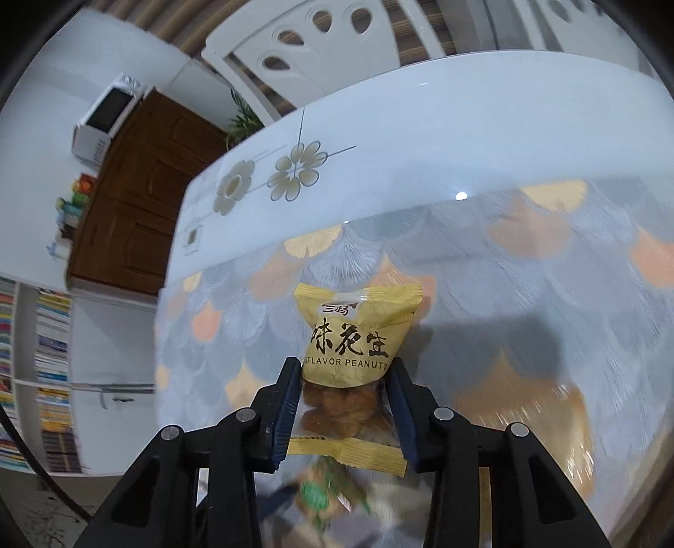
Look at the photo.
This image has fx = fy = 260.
**Question:** Is the spot at (406, 236) less than 30 cm away from where the picture was taken? Write 1 for yes and 0 for no.
**Answer:** 1

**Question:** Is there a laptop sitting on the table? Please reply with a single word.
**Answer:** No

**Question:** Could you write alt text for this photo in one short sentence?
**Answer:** A gripper's two black fingers reach around a yellow-and-clear packet of flavored peanuts on a patterned table.

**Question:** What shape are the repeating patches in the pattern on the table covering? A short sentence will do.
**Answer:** They are rounded, overlapping scallops, like fish scales.

**Question:** Which is the closer of the two, the tablecloth near (527, 332) or the spot at (155, 299)?
**Answer:** The tablecloth near (527, 332).

